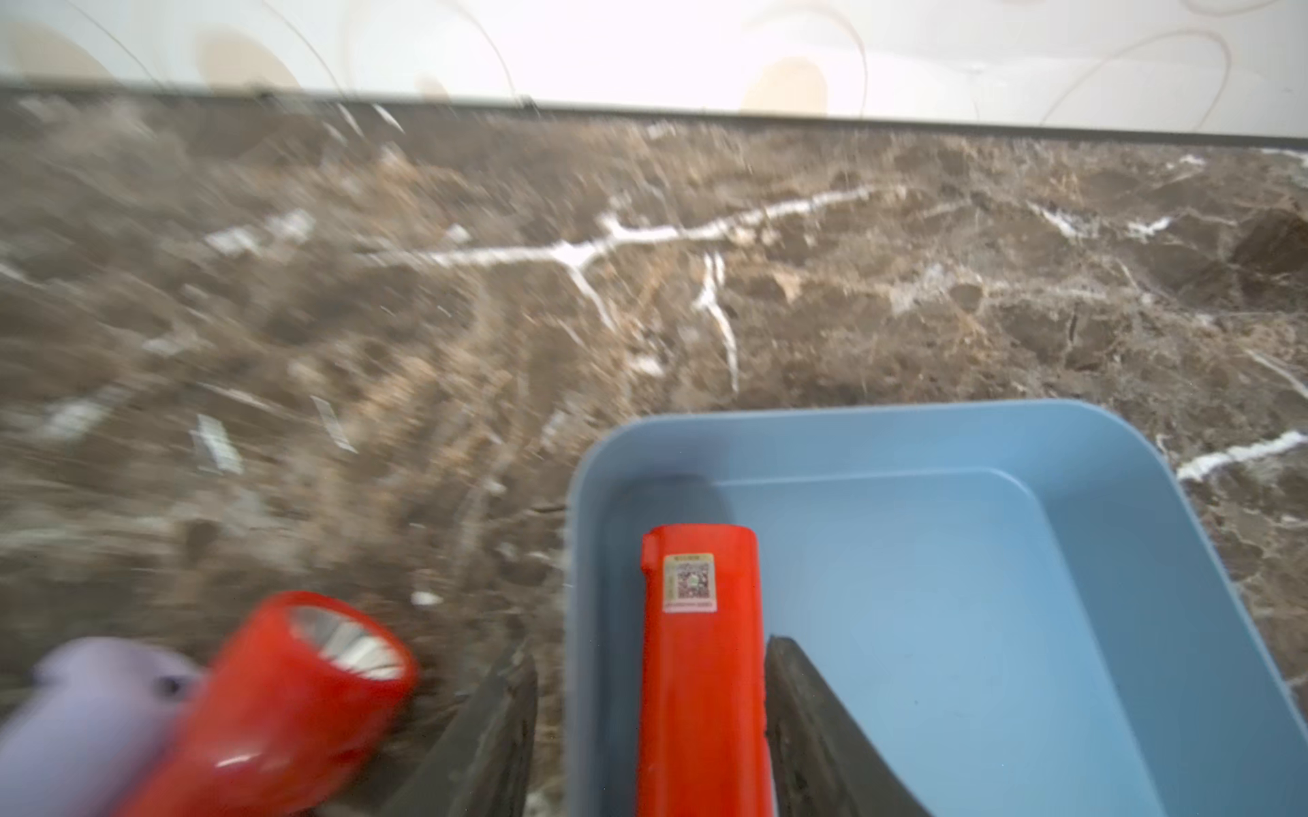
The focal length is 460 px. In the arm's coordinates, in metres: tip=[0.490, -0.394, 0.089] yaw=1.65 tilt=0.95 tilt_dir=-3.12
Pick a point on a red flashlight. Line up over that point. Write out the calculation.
Red flashlight: at (310, 682)
Where the gripper would land: (638, 665)
Gap right in the picture ≈ -0.081 m
Gap up in the picture ≈ -0.004 m
Picture right, in the arm's axes = (cos(yaw), sin(yaw)) = (cos(1.65), sin(1.65)) = (-0.079, 0.997)
Picture up, in the arm's axes = (-sin(yaw), cos(yaw)) = (-0.997, -0.079)
Move = gap right · picture right + gap up · picture up = -0.081 · (-0.079, 0.997) + (-0.004) · (-0.997, -0.079) = (0.010, -0.080) m
Goal = tip + move = (0.490, -0.394) + (0.010, -0.080) = (0.500, -0.474) m
Distance to move = √(0.010² + (-0.080)²) = 0.081 m
Already lined up (within 0.02 m)? 0.081 ≥ 0.02, so no
